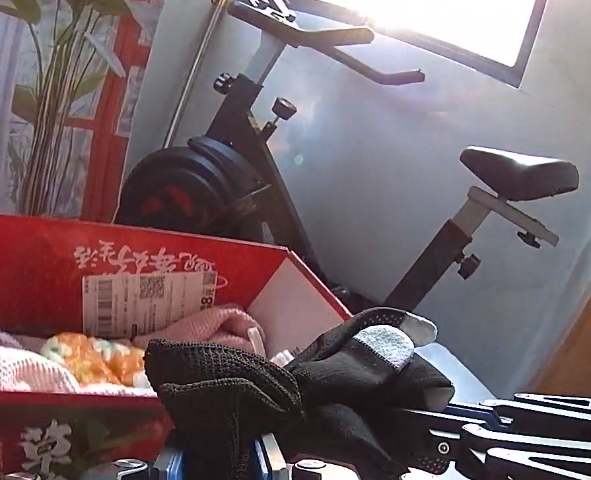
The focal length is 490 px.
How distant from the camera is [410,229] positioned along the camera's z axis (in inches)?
48.49

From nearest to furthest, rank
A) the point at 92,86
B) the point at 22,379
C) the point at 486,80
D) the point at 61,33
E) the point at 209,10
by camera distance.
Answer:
the point at 22,379 → the point at 61,33 → the point at 92,86 → the point at 486,80 → the point at 209,10

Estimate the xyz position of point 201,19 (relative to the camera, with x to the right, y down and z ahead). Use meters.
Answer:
(-0.266, -0.702, 1.425)

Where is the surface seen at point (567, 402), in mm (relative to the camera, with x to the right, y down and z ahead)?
(145, 76, 220)

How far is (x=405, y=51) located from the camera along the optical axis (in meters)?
1.211

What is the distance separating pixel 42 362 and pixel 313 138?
1.203 meters

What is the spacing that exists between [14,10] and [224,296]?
0.581 metres

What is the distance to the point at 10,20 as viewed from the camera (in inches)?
25.03

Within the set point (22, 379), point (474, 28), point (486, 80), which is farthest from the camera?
point (474, 28)

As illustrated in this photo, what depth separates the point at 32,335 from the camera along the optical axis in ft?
1.355

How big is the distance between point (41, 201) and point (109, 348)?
1.962 ft

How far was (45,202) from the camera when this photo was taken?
2.809 ft

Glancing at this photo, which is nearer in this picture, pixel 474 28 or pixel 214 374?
pixel 214 374

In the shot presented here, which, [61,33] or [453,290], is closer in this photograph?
[61,33]

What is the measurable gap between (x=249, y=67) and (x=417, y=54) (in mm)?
434

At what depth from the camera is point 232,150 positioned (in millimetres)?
1185

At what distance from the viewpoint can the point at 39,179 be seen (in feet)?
2.696

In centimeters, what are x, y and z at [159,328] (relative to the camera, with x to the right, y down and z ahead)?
(-13.4, 8.6, 47.0)

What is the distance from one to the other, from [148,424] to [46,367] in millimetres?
89

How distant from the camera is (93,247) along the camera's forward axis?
1.354ft

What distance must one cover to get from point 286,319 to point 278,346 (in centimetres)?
2.7

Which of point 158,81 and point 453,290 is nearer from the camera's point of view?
point 453,290

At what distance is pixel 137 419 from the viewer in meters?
0.231
